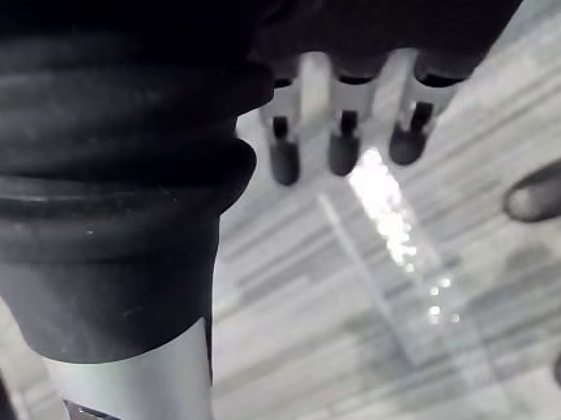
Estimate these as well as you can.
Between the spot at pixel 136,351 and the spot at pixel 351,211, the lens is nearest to the spot at pixel 136,351.
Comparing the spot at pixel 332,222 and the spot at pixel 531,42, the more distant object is the spot at pixel 332,222.
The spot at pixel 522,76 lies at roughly 485 mm from the camera.
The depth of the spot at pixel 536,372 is 487 mm.
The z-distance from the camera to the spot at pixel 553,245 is 474 mm.
